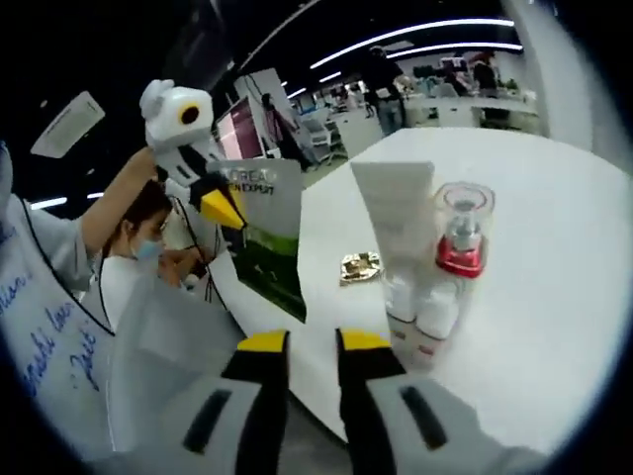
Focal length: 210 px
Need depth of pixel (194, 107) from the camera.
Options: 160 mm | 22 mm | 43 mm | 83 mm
160 mm
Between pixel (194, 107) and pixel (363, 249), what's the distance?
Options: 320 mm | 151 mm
320 mm
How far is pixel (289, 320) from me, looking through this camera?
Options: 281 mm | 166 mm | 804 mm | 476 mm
281 mm
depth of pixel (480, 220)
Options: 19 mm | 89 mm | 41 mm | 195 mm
89 mm
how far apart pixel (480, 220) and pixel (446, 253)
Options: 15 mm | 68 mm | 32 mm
32 mm
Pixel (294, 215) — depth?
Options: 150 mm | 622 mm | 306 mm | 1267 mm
150 mm
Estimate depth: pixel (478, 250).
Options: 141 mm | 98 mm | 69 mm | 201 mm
98 mm
